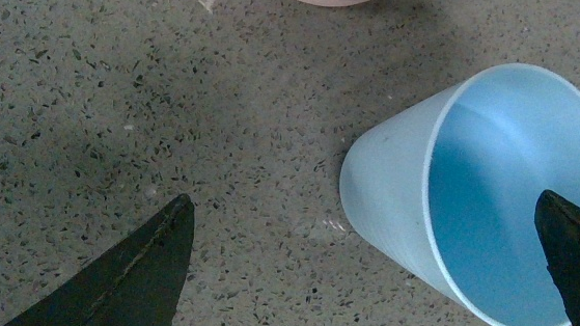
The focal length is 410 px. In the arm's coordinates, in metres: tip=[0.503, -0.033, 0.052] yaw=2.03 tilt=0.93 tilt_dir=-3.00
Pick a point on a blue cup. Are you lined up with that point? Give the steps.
Blue cup: at (495, 189)
Spot straight below the gripper: (272, 224)
Offset right in the picture ≈ 0.076 m
Offset up in the picture ≈ 0.014 m
Picture right, in the arm's axes = (cos(yaw), sin(yaw)) = (cos(2.03), sin(2.03)) = (-0.443, 0.896)
Picture up, in the arm's axes = (-sin(yaw), cos(yaw)) = (-0.896, -0.443)
Move = offset right × picture right + offset up × picture up = 0.076 × (-0.443, 0.896) + 0.014 × (-0.896, -0.443) = (-0.046, 0.062) m
Goal = tip + move = (0.503, -0.033) + (-0.046, 0.062) = (0.457, 0.029) m
Distance to move = √((-0.046)² + 0.062²) = 0.077 m
Lined up (within 0.02 m)? 0.077 ≥ 0.02, so no
